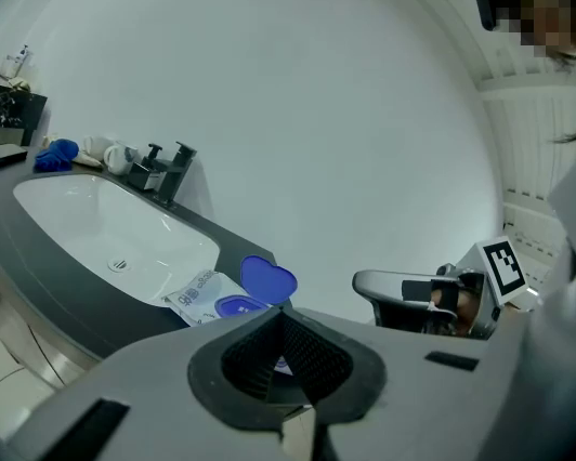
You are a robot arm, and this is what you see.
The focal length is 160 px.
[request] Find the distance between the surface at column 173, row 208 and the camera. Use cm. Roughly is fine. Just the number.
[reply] 42
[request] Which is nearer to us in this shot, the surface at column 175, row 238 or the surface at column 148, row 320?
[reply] surface at column 148, row 320
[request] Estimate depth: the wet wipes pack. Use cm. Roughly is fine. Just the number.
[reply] 19
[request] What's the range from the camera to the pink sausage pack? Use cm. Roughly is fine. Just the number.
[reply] pink sausage pack not visible
